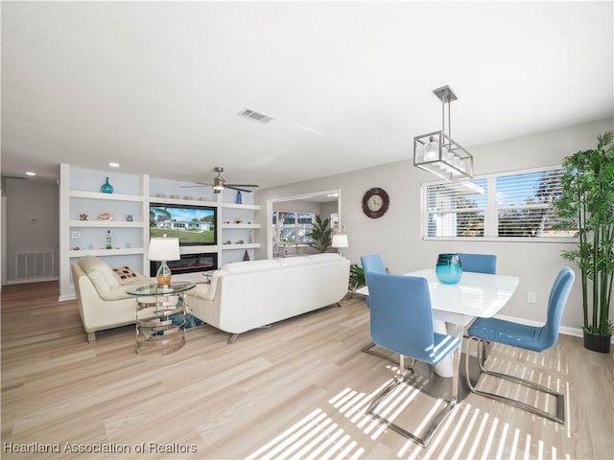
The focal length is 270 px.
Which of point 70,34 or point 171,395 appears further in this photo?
point 171,395

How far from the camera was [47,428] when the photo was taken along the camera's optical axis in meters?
1.70

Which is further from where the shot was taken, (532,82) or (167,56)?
(532,82)

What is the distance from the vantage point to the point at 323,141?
149 inches

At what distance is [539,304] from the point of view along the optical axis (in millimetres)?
3447

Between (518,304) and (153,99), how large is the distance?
195 inches

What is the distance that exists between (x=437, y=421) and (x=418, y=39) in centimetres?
250

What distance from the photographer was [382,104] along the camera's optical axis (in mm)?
2697

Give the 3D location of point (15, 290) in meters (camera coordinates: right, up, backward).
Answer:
(-6.01, -1.26, -5.58)

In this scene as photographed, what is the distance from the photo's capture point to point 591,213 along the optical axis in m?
2.80

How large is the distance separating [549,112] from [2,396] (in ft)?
18.1

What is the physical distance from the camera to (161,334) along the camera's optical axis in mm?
3211

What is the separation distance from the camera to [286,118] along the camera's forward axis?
9.94 ft

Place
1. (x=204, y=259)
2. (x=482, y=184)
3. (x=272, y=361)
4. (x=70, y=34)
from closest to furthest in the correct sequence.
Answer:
1. (x=70, y=34)
2. (x=272, y=361)
3. (x=482, y=184)
4. (x=204, y=259)

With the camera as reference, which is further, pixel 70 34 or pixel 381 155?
pixel 381 155

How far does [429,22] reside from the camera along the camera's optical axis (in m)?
1.63

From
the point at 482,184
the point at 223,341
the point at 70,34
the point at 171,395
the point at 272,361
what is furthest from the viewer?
the point at 482,184

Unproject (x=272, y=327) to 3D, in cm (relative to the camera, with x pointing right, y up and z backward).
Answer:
(-44, -127, -352)

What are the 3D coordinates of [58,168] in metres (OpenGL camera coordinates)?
(-4.73, 1.18, -5.14)

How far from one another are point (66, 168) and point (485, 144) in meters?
7.03

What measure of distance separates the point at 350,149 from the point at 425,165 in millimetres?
2062

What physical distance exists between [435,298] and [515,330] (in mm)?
782

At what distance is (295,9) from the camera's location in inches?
60.9
